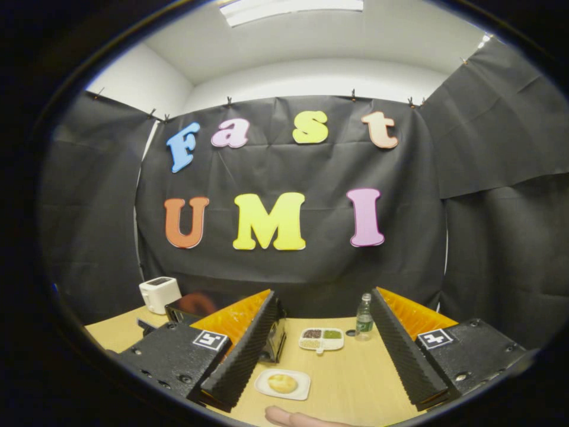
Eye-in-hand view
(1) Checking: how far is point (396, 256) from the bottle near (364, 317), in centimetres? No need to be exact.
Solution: approx. 44 cm
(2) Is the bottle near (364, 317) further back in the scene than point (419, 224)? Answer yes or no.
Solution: no
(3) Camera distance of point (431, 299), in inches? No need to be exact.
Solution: approx. 27 in
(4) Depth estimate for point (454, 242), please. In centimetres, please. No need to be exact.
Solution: approx. 63 cm
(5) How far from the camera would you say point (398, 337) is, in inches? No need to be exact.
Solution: approx. 3 in
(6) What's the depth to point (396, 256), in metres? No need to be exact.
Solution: approx. 0.79 m
